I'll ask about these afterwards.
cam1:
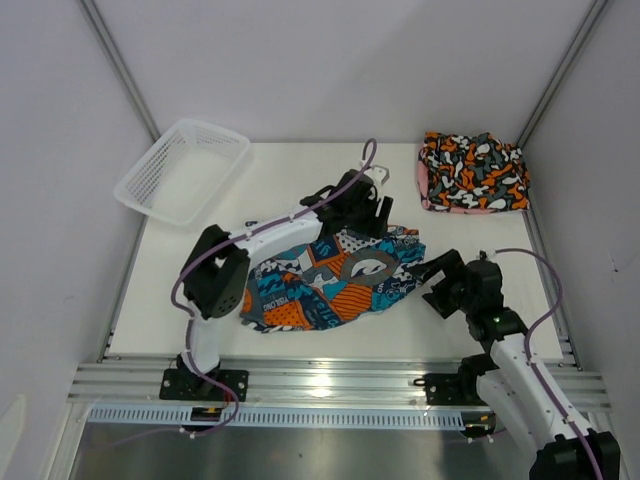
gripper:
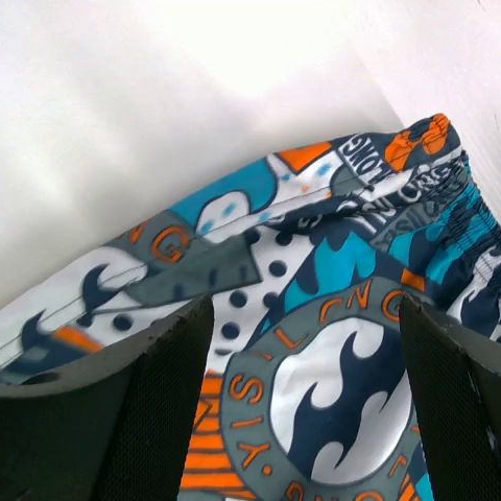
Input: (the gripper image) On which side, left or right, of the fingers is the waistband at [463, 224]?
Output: Right.
